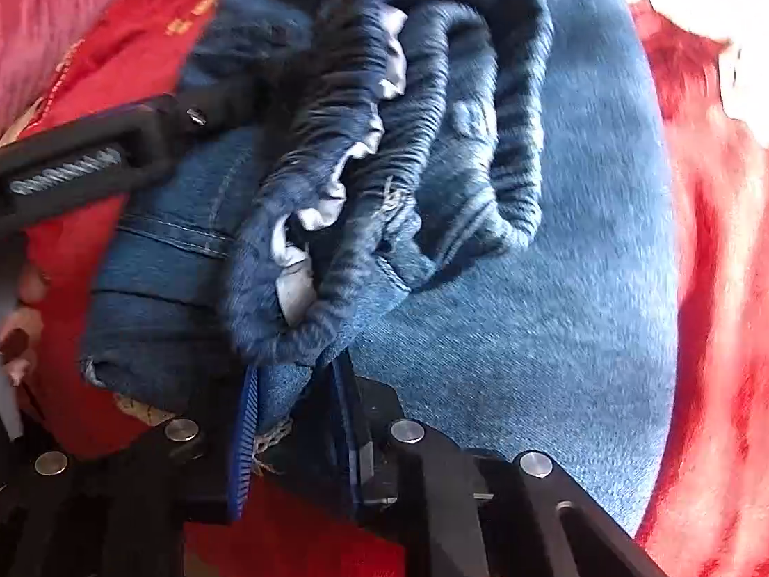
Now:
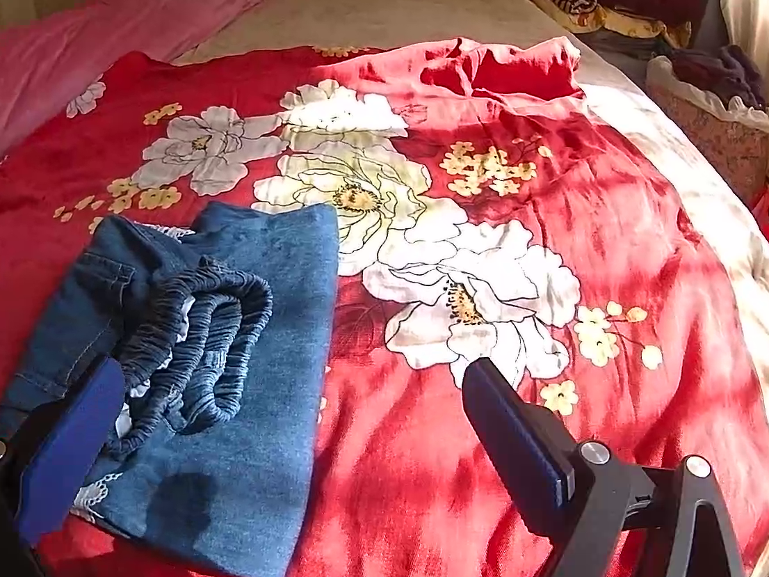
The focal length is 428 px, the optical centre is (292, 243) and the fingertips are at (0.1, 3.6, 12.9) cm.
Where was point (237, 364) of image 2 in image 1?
[522, 122]
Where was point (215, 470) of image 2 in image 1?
[501, 361]
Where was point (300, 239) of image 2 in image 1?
out of view
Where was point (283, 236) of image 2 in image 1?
out of view
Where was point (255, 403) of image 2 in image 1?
[563, 207]
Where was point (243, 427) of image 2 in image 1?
[549, 259]
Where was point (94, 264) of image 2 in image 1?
[224, 38]
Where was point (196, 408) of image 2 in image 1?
[457, 229]
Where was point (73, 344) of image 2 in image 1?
[211, 159]
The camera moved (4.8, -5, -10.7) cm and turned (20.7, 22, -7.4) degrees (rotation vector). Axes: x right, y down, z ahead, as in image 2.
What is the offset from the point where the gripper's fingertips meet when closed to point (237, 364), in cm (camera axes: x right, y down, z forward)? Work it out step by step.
In image 1: (522, 122)
Lens distortion: too large to triangulate
Estimated depth ~ 21.3 cm
Right of the camera ~ -2.8 cm
Down from the camera ~ 6.2 cm
From the fingertips = (right, down, depth) - fingertips = (-2.8, 6.2, 21.3) - (0.1, 3.6, 12.9) = (-2.9, 2.6, 8.4) cm
Would the fingertips close on that exact spot? no
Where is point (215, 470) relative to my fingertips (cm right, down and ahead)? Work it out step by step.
In image 1: (501, 361)
Lens distortion: too large to triangulate
Estimated depth ~ 19.1 cm
Right of the camera ~ -3.9 cm
Down from the camera ~ 11.4 cm
From the fingertips = (right, down, depth) - fingertips = (-3.9, 11.4, 19.1) - (0.1, 3.6, 12.9) = (-4.0, 7.8, 6.2) cm
Would the fingertips close on that exact spot? no
